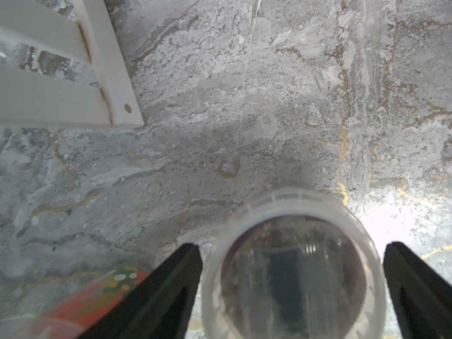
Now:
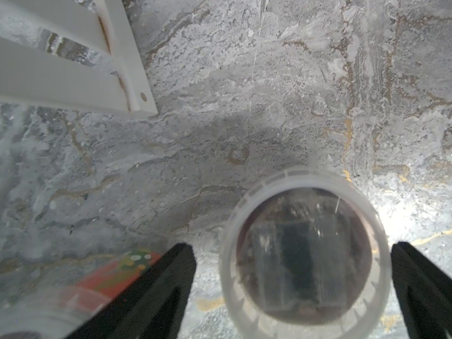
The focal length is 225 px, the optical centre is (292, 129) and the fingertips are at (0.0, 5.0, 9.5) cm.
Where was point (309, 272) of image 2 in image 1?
[298, 304]
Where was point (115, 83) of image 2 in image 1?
[96, 95]
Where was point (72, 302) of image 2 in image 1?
[43, 335]
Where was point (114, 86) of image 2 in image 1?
[95, 98]
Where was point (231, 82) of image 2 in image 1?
[220, 92]
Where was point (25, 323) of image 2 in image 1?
out of view
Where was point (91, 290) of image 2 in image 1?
[65, 320]
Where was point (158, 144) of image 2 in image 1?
[145, 156]
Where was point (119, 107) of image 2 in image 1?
[101, 120]
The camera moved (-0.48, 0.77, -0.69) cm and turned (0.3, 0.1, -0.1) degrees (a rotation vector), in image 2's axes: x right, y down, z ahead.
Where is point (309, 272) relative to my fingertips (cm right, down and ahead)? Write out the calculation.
Same point in image 1: (298, 304)
Lens distortion: small
Without the rotation = (298, 304) rotated by (-0.3, -0.1, 0.1) degrees = (297, 306)
Shift in y = 306 - 272 = 34 px
Pixels from centre = 306 - 129 = 177 px
Depth = (focal length × move down - pixels from centre × move ahead) / shift = (225 × 0.77 - 177 × (-0.69)) / 34 = (173.25 - (-122.13)) / 34 = 295.38 / 34 = 8.7 cm
Right of the camera ≈ 0.7 cm
Down from the camera ≈ 5.2 cm
From the fingertips = (right, down, depth) - fingertips = (0.7, 5.2, 8.7) - (0.0, 5.0, 9.5) = (0.7, 0.2, -0.8) cm
Between the fingers? yes
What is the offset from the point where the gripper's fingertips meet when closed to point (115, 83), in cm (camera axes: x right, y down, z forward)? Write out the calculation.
Same point in image 1: (96, 95)
Lens distortion: small
Without the rotation = (96, 95) rotated by (-0.3, -0.1, 0.1) degrees = (96, 96)
Shift in x = 96 - 115 = -19 px
Pixels from centre = 96 - 292 = -196 px
Depth = (focal length × move right - pixels from centre × move ahead) / shift = (225 × (-0.48) - (-196) × (-0.69)) / (-19) = (-108 - 135.24) / (-19) = -243.24 / (-19) = 12.8 cm
Right of the camera ≈ -10.1 cm
Down from the camera ≈ -2.4 cm
From the fingertips = (right, down, depth) - fingertips = (-10.1, -2.4, 12.8) - (0.0, 5.0, 9.5) = (-10.1, -7.4, 3.3) cm
Between the fingers? no
